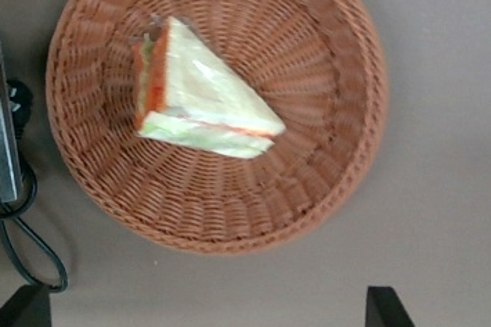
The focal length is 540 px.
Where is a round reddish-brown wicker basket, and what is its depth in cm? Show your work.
Pixel: (339, 142)
Opposite edges: (46, 87), (385, 87)
Apparent size = 385 - 46 = 339 px
Real size ~ 28.9 cm
Depth = focal length * real size / apparent size = 540 * 28.9 / 339 = 46.0 cm
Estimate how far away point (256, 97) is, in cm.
47.1
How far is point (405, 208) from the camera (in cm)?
54.7
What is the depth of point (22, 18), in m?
0.495
